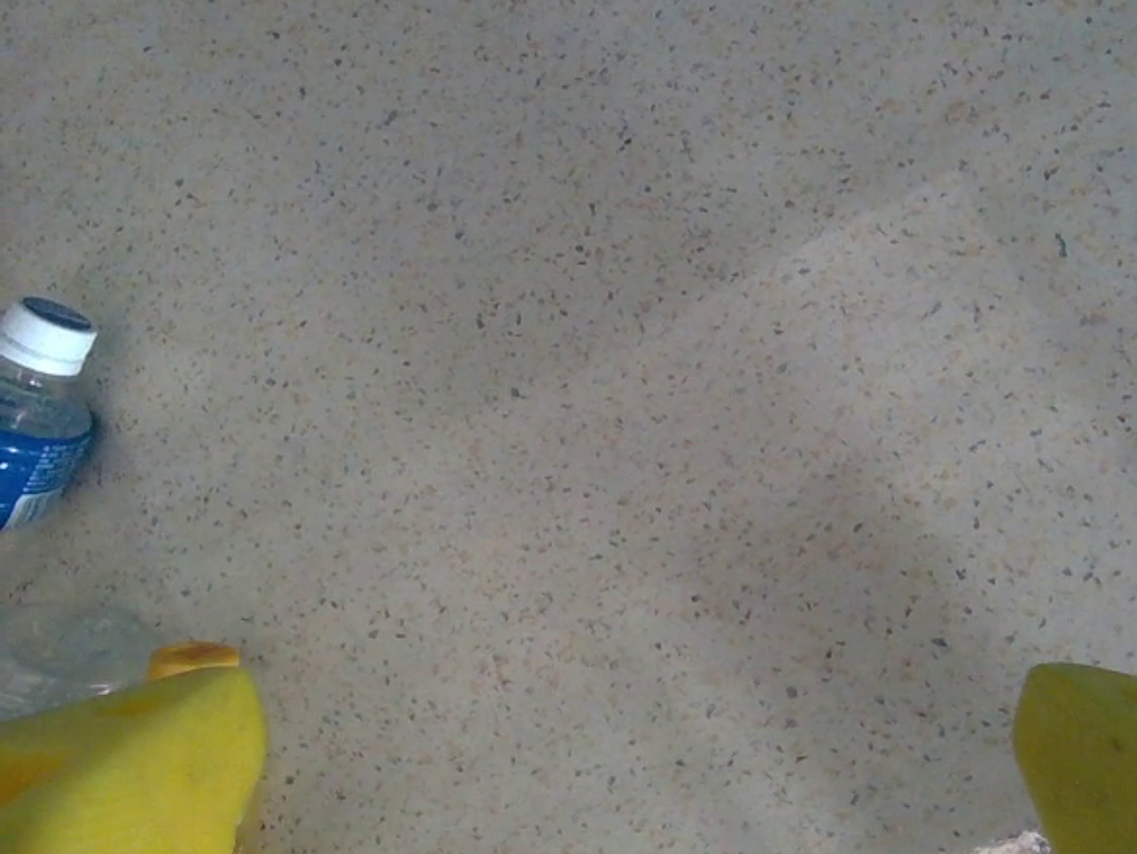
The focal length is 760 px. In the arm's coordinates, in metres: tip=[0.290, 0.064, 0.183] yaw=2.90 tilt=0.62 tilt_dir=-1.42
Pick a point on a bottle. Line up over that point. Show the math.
Bottle: at (45, 335)
Going straight down, the gripper lands at: (769, 576)
Error right in the image ≈ -0.275 m
Error up in the image ≈ 0.093 m
Image right, in the arm's axes = (cos(yaw), sin(yaw)) = (cos(2.90), sin(2.90)) = (-0.971, 0.239)
Image up, in the arm's axes = (-sin(yaw), cos(yaw)) = (-0.239, -0.971)
Move = error right * image right + error up * image up = -0.275 * (-0.971, 0.239) + 0.093 * (-0.239, -0.971) = (0.245, -0.156) m
Goal = tip + move = (0.290, 0.064) + (0.245, -0.156) = (0.535, -0.092) m
Length of the move = sqrt(0.245^2 + (-0.156)^2) = 0.290 m
Already lined up (within 0.02 m)? 0.290 >= 0.02, so no
